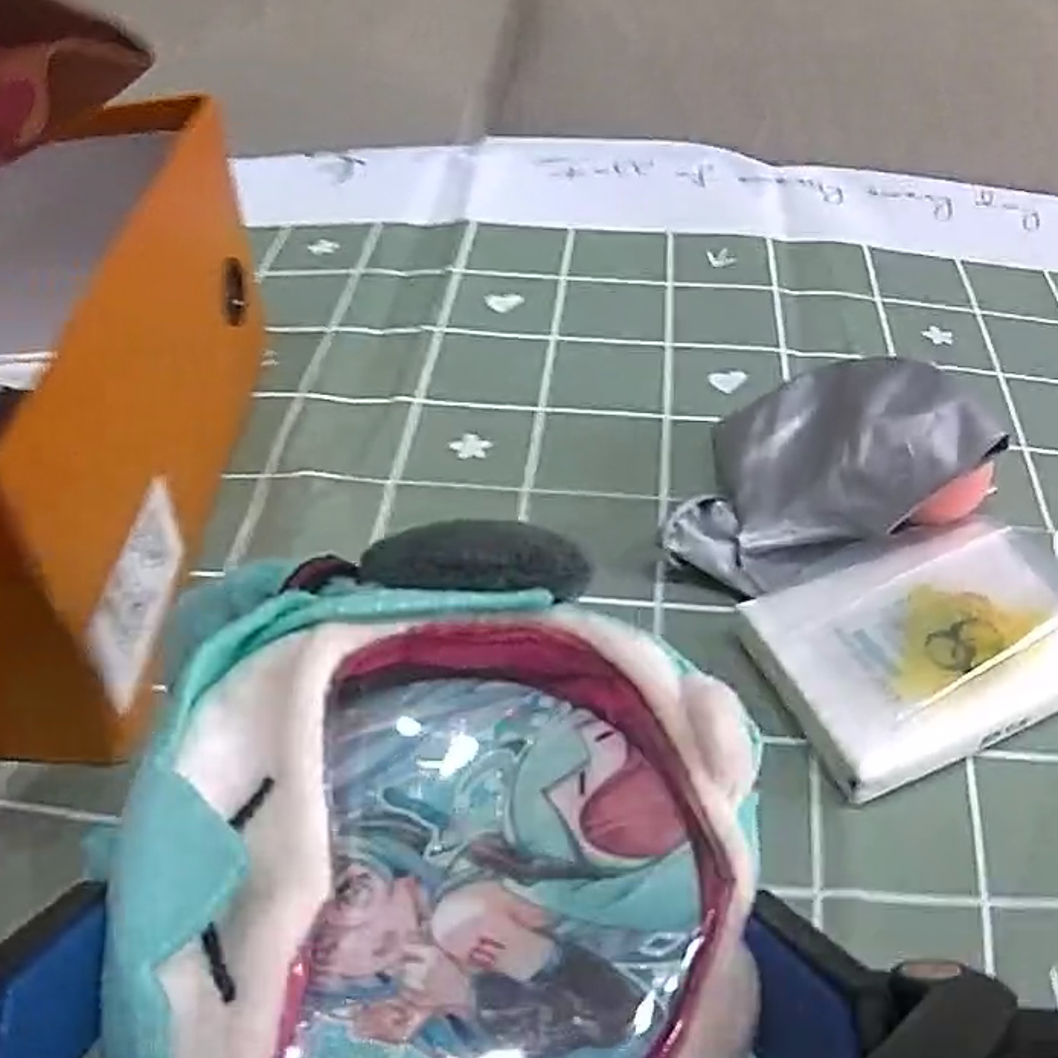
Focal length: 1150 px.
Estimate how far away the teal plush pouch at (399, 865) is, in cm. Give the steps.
True size ≈ 7.6 cm
Edges: (107, 883), (755, 844)
Size in pixels = sqrt((755 - 107)^2 + (883 - 844)^2) = 649 px
Depth = focal length * true size / size in pixels = 1150 * 7.6 / 649 = 13.5 cm
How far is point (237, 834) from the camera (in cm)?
13.2
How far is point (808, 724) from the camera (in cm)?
29.4
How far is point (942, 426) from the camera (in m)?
0.307
